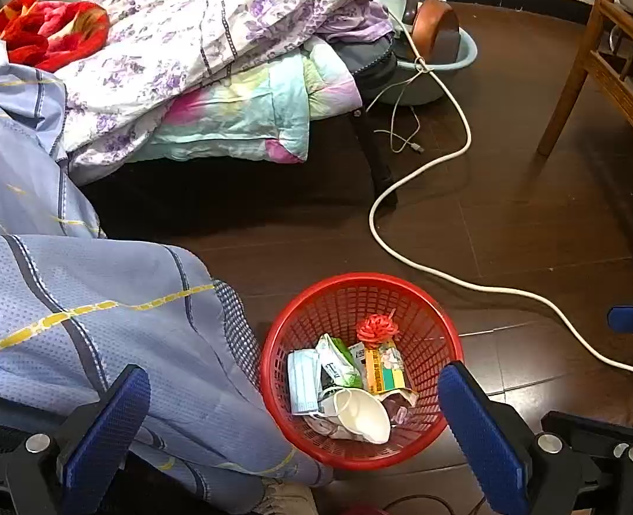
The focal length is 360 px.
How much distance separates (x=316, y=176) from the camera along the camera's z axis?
0.73 meters

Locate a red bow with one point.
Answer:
(373, 329)

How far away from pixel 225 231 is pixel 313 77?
39.2 centimetres

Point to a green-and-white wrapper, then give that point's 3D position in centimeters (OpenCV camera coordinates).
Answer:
[338, 363], at (2.6, 12.1, 39.9)

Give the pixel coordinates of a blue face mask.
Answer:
(303,381)

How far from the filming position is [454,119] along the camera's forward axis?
77.1 centimetres

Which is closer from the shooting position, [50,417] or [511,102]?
[50,417]

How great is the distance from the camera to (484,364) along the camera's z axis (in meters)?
0.50

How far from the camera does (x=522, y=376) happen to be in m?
0.48

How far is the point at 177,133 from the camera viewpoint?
40.8cm

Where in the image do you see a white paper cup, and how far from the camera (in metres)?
(362, 416), 0.362 metres

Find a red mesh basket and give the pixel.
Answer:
[435,337]

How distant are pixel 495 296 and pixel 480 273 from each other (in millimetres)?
49

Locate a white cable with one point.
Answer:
(464,284)

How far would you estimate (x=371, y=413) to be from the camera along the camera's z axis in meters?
0.37

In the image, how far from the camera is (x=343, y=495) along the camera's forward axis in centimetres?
43.0

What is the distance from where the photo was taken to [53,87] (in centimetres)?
35.8

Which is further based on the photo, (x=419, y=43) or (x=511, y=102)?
(x=511, y=102)

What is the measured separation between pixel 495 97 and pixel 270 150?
2.389 feet

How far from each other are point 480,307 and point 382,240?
209mm

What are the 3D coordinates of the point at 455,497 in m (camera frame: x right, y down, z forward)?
(0.201, 0.334, 0.398)

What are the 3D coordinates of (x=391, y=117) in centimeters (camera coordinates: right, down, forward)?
(17.4, -31.7, 76.7)

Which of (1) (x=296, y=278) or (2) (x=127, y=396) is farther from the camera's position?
(1) (x=296, y=278)
